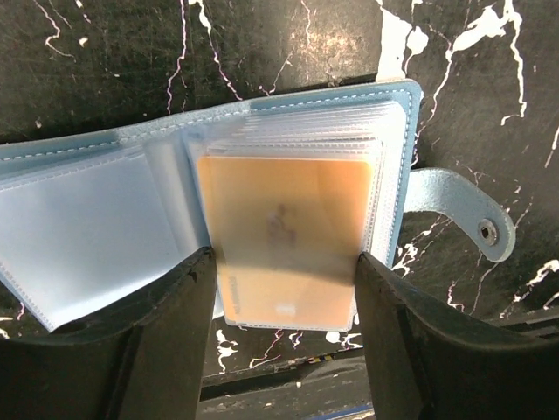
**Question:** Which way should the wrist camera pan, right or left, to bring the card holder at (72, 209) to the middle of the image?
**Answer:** left

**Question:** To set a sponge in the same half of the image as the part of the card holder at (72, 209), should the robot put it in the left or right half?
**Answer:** left

